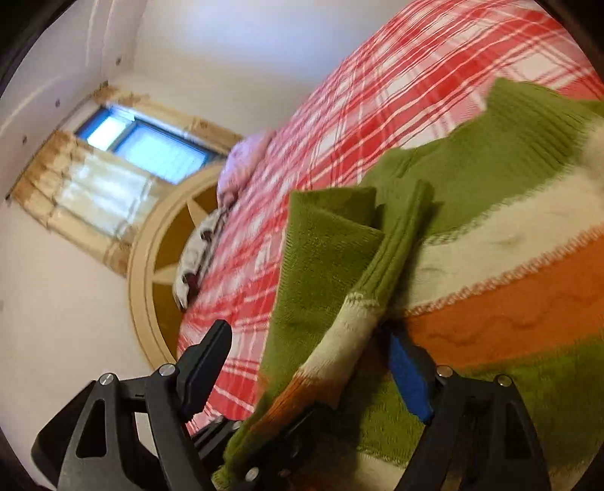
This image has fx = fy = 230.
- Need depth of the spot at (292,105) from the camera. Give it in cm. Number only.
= 189.1
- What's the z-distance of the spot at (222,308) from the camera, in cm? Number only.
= 57.1
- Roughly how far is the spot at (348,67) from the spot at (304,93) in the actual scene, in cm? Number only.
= 141.5
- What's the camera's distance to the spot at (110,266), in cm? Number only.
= 116.4
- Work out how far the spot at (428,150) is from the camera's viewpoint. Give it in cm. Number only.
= 14.5
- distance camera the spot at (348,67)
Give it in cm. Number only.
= 61.8
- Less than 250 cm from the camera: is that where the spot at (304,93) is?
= yes
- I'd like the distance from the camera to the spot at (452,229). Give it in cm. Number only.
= 10.3
